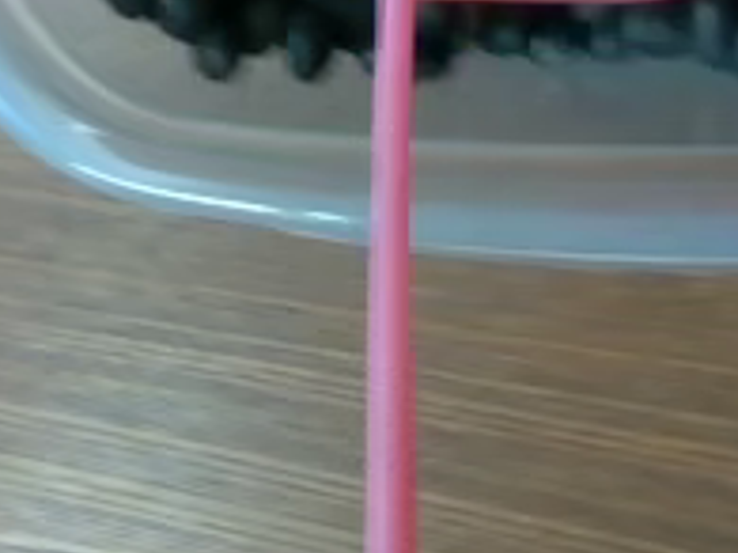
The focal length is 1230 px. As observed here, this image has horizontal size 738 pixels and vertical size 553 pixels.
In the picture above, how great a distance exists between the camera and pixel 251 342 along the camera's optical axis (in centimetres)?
23.6

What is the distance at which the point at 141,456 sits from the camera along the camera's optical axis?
0.830ft

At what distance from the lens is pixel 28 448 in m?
0.26

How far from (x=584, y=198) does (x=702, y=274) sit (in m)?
0.08

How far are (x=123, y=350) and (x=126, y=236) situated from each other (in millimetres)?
24

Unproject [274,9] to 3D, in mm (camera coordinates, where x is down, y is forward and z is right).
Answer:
(-34, 158, -12)

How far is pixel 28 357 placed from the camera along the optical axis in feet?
0.84

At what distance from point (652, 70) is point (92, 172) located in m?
0.07

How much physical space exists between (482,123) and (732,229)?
0.05m

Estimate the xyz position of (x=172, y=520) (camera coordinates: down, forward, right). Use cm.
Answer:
(5.1, 25.6, -4.1)

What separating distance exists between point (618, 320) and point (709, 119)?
0.06 metres

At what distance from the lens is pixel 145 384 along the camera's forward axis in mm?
247

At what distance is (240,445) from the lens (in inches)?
9.60

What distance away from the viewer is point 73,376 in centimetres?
25.3

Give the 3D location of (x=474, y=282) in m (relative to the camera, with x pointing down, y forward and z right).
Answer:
(0.001, 0.216, 0.019)

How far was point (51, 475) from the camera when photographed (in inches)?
10.35

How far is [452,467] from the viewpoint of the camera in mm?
229
